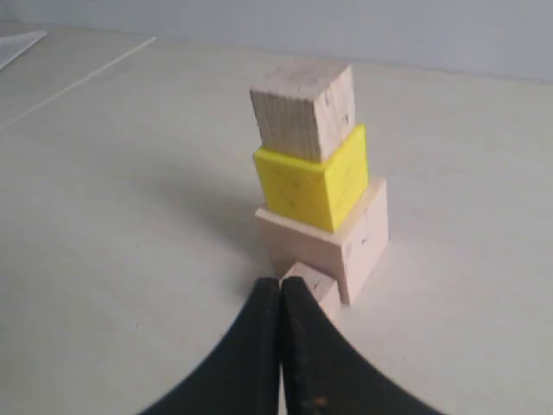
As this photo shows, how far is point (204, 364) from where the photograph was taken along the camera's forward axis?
0.250 ft

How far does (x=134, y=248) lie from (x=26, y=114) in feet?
1.597

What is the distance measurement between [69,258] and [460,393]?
40.3 cm

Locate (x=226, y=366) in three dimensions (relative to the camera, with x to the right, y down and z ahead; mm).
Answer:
(-8, 31, 75)

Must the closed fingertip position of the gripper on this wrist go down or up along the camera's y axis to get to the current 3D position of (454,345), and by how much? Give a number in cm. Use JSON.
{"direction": "down", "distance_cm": 8.0}

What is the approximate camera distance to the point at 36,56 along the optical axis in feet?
3.334

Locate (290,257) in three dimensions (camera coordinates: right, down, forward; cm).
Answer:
(1.3, 5.6, 35.7)

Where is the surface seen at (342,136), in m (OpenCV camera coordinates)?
(0.047, -0.038, 0.297)

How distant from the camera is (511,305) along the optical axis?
329 millimetres

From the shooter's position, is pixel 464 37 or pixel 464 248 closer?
pixel 464 248

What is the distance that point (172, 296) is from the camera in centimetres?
40.4

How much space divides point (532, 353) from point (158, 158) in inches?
18.71

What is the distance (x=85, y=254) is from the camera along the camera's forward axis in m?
0.474

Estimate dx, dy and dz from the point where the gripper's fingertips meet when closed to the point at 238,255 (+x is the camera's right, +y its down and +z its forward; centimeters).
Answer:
(-3.8, 3.2, 30.6)

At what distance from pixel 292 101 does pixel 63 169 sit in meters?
0.478

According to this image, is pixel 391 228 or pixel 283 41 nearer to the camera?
pixel 391 228

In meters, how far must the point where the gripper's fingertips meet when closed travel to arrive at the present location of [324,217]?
0.191

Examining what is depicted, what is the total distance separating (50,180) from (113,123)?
0.468 ft

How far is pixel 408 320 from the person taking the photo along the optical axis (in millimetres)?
336

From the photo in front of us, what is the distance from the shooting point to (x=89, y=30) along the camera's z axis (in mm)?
1081

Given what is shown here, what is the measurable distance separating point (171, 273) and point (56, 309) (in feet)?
0.380

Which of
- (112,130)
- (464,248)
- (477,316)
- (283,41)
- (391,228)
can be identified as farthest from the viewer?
(283,41)

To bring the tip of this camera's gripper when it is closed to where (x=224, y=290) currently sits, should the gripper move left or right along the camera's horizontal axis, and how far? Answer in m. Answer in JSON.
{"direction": "left", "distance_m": 0.049}

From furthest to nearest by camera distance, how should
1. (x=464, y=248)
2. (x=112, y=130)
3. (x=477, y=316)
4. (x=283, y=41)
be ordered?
1. (x=283, y=41)
2. (x=112, y=130)
3. (x=464, y=248)
4. (x=477, y=316)

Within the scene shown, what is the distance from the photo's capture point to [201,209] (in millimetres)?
491

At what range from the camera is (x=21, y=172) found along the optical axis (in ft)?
2.088

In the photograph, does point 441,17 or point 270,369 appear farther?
point 441,17
